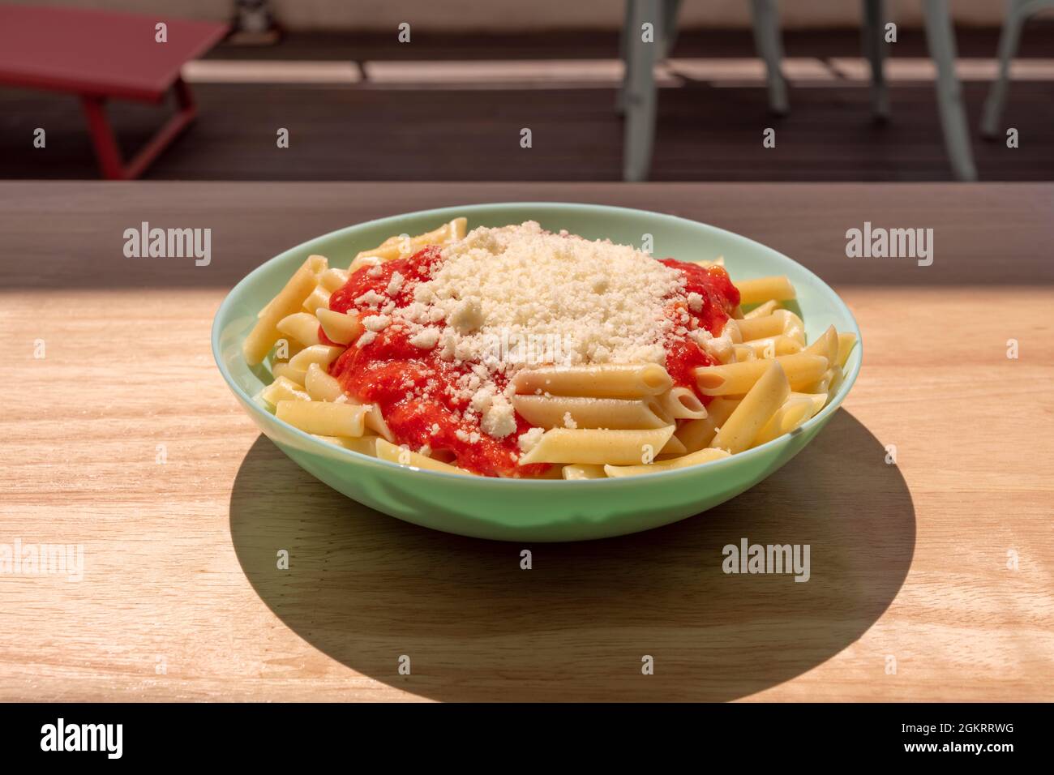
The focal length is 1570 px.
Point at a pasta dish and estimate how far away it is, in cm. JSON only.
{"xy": [537, 357], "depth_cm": 55.5}
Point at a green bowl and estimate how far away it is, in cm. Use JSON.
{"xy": [533, 498], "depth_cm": 49.1}
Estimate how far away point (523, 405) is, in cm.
54.3
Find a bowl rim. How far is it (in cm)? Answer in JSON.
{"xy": [506, 480], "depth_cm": 48.5}
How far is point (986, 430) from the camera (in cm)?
60.8
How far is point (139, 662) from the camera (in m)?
0.496
